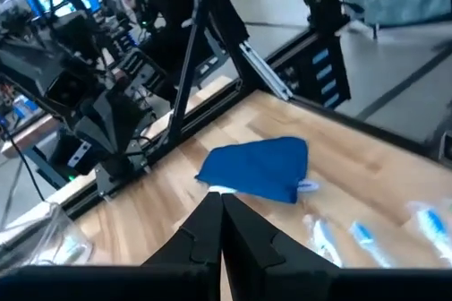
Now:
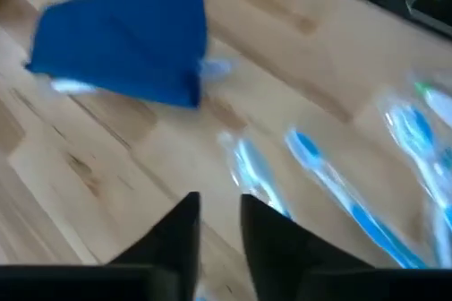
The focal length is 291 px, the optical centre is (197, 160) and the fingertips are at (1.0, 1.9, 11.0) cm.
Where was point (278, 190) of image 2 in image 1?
[339, 253]
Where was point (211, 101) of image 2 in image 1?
[305, 205]
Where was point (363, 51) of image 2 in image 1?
[414, 184]
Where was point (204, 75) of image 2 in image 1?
[300, 189]
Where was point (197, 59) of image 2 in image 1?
[297, 180]
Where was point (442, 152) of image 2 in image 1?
out of view
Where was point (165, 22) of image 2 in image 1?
[281, 160]
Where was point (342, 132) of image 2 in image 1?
[392, 229]
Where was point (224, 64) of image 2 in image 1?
[314, 184]
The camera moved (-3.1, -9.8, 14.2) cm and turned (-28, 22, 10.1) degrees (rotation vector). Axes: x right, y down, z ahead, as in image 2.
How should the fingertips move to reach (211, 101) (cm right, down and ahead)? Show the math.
Same point in image 1: (305, 205)
Lens distortion: small
Corrected for the turn = (305, 205) rotated by (28, -22, -10.1) degrees = (183, 49)
Disparity in y = 49 - 101 = -52 px
Pixels from centre = 49 - 160 = -111 px
Depth = (focal length · move down - pixels from centre · move ahead) / disparity = (291 · (-9.8) - (-111) · 14.2) / (-52) = (-2851.8 - (-1576.2)) / (-52) = -1275.6 / (-52) = 24.5 cm
Right of the camera = (x - centre x) · depth / focal length = (211 - 197) · 24.5 / 291 = 1.2 cm
Down from the camera = (y - centre y) · depth / focal length = (101 - 160) · 24.5 / 291 = -5.0 cm
From the fingertips = (right, down, depth) - fingertips = (1.2, -5.0, 24.5) - (1.0, 1.9, 11.0) = (0.2, -6.9, 13.5) cm
Is that point where the fingertips would close? no
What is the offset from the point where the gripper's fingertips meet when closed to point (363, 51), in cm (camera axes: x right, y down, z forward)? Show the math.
Same point in image 1: (414, 184)
Lens distortion: small
Corrected for the turn = (414, 184) rotated by (28, -22, -10.1) degrees = (274, 15)
Disparity in x = 274 - 363 = -89 px
Pixels from centre = 274 - 197 = 77 px
Depth = (focal length · move right - pixels from centre · move ahead) / disparity = (291 · (-3.1) - 77 · 14.2) / (-89) = (-902.1 - 1093.4) / (-89) = -1995.5 / (-89) = 22.4 cm
Right of the camera ≈ 12.9 cm
Down from the camera ≈ -8.5 cm
From the fingertips = (right, down, depth) - fingertips = (12.9, -8.5, 22.4) - (1.0, 1.9, 11.0) = (11.9, -10.4, 11.4) cm
Is that point where the fingertips would close? no
